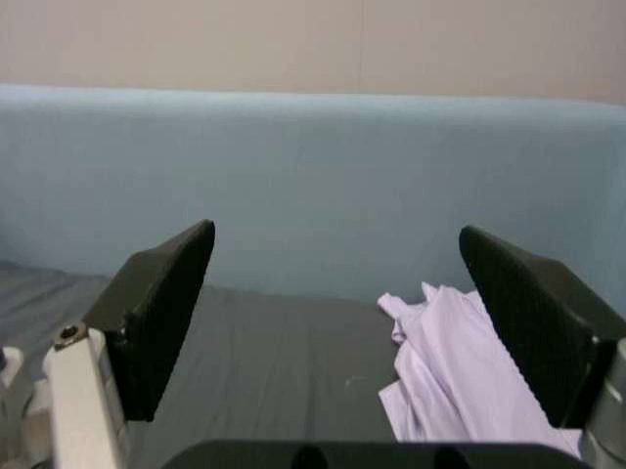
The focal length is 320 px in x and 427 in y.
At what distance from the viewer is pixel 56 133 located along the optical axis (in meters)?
0.84

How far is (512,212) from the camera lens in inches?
29.39

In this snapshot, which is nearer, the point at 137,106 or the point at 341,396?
the point at 341,396

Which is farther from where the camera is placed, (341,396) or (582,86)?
(582,86)

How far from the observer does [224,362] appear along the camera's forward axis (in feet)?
1.89

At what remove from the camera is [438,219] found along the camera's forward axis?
77.1cm

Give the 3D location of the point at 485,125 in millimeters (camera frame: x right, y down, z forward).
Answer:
(394, -186, 719)

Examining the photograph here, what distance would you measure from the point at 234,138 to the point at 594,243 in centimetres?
86.7

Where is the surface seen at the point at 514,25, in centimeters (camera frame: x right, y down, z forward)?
(49.0, -37.9, 76.8)

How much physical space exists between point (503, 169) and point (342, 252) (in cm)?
39.6

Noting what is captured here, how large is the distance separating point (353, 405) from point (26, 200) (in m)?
0.98

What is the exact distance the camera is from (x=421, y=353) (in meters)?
0.51

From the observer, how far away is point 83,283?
78.3 cm

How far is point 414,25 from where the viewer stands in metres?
0.79

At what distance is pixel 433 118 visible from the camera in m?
0.73

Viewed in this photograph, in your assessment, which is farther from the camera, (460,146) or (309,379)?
(460,146)

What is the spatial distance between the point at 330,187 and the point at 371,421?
432 millimetres

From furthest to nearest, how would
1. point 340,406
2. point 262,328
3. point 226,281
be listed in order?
point 226,281 > point 262,328 > point 340,406

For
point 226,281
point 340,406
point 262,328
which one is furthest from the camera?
point 226,281

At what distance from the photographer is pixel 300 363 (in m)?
0.57

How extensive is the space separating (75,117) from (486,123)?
100.6 centimetres

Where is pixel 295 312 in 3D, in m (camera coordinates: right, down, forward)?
(-0.032, 0.127, 0.714)

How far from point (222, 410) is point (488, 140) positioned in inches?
27.14
